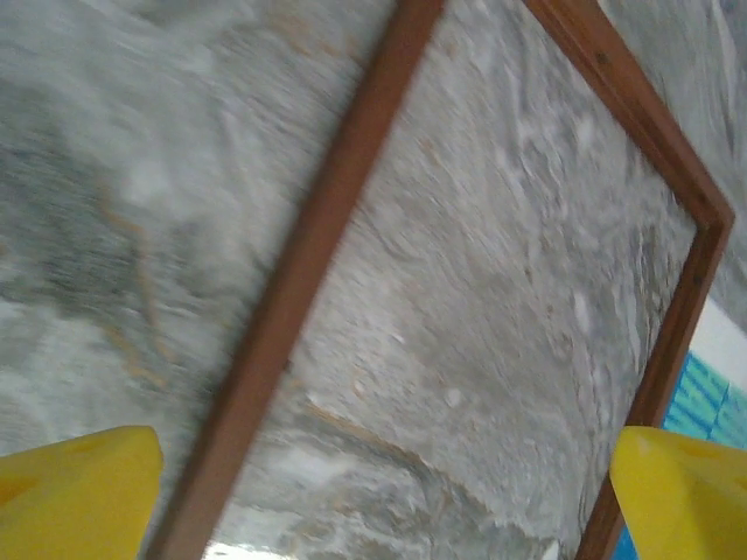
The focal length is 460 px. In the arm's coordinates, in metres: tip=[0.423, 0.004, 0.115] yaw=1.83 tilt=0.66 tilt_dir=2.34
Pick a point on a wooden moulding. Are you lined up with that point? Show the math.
Wooden moulding: pixel (577, 23)
Going straight down, the gripper lands at: (251, 351)
Error right in the picture ≈ 0.179 m
Error up in the picture ≈ 0.147 m
Picture right, in the arm's axes = (cos(yaw), sin(yaw)) = (cos(1.83), sin(1.83)) = (-0.256, 0.967)
Picture up, in the arm's axes = (-sin(yaw), cos(yaw)) = (-0.967, -0.256)
Move = error right * picture right + error up * picture up = 0.179 * (-0.256, 0.967) + 0.147 * (-0.967, -0.256) = (-0.188, 0.135) m
Goal = tip + move = (0.423, 0.004) + (-0.188, 0.135) = (0.235, 0.139) m
Length of the move = sqrt((-0.188)^2 + 0.135^2) = 0.231 m
Lined up (within 0.02 m)? 0.231 >= 0.02, so no
